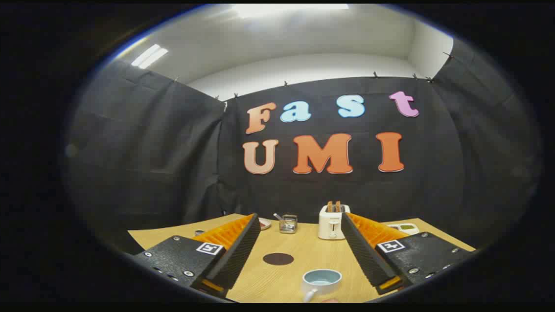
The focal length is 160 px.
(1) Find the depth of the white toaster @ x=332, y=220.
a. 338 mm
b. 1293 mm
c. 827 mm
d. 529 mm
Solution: d
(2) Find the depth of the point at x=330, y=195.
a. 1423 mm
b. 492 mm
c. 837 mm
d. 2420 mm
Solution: c
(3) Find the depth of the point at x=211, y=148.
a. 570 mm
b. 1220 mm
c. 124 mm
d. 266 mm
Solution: b
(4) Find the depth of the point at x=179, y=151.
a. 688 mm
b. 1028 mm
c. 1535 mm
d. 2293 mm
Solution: b
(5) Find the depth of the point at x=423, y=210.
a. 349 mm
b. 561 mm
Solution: b
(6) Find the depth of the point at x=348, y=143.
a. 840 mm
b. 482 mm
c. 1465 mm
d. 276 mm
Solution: a
